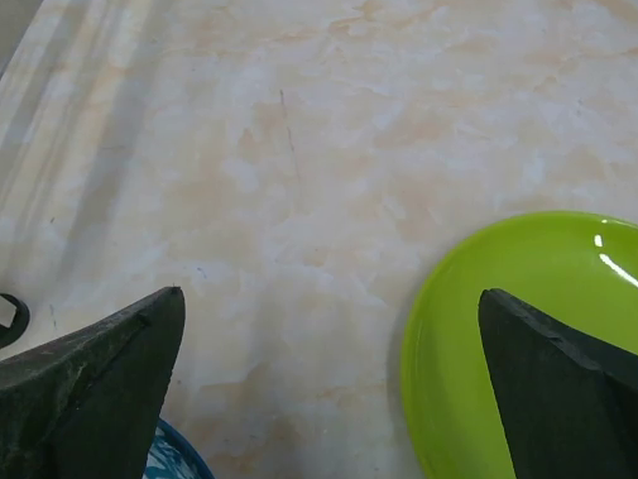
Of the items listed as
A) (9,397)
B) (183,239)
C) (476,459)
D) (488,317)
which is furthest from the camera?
(183,239)

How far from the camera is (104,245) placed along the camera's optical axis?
240 millimetres

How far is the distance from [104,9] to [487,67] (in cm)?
25.0

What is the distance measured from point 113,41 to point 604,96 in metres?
0.299

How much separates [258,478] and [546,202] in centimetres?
18.1

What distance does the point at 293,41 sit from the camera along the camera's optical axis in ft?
1.002

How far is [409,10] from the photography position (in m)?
0.316

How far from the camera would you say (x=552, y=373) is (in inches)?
3.90

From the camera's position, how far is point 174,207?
249mm

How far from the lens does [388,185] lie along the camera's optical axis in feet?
0.818

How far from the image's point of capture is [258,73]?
29.3cm

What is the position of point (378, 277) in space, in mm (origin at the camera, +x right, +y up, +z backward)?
(27, -17, -225)

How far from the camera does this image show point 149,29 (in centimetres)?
31.7

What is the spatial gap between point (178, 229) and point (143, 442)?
13.3cm

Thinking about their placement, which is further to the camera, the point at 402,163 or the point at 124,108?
the point at 124,108

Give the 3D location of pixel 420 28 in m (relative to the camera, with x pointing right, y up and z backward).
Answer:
(0.064, 0.133, -0.307)

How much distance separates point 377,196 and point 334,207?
22mm

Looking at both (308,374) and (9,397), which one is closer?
(9,397)

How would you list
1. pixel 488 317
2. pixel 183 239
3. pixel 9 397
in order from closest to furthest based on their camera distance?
pixel 9 397 < pixel 488 317 < pixel 183 239

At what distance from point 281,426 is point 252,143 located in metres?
0.145

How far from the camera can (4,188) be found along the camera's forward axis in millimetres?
259

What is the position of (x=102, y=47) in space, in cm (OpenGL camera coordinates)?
(-13.4, 11.9, -31.0)

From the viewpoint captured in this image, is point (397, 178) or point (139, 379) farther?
point (397, 178)
